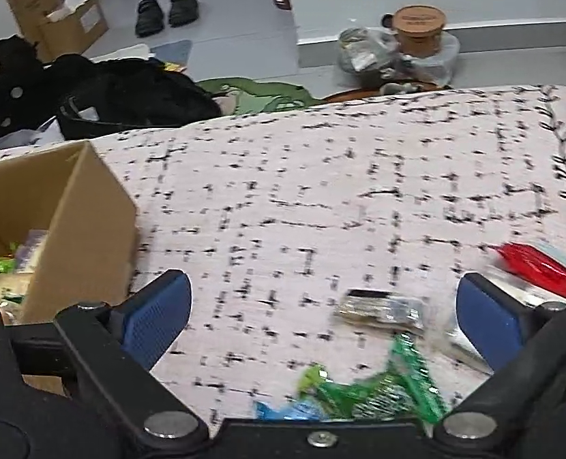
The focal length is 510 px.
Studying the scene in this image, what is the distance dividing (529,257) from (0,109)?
1.576 m

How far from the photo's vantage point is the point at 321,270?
1.141ft

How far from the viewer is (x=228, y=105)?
138.0 cm

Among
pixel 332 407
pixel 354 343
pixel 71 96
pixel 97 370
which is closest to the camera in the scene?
pixel 97 370

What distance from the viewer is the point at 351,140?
1.377 ft

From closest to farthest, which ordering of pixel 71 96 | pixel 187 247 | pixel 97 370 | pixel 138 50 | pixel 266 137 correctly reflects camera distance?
pixel 97 370, pixel 187 247, pixel 266 137, pixel 71 96, pixel 138 50

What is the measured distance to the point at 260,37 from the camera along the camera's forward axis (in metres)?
1.632

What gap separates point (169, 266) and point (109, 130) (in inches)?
31.38

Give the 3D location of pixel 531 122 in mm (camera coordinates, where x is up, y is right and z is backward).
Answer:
(82, 199, -368)

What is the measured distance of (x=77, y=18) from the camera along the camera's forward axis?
1.815 metres

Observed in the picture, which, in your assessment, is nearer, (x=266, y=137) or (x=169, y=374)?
(x=169, y=374)

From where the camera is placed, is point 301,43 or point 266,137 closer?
point 266,137

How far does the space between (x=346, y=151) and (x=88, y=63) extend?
4.655ft

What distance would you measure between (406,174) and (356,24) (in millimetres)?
1111

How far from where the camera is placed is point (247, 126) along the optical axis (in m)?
0.482

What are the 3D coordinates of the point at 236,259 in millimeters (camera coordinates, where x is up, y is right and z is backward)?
(-22, -34, -375)

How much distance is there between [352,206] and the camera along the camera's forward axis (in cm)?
37.5

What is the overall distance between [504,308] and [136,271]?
337 millimetres

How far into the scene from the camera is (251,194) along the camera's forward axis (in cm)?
41.1

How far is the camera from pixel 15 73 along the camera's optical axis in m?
1.385

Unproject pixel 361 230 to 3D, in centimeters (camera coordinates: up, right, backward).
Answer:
(-0.1, 5.5, -35.9)

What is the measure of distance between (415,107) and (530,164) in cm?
12.5

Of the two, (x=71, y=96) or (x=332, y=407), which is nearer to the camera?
(x=332, y=407)
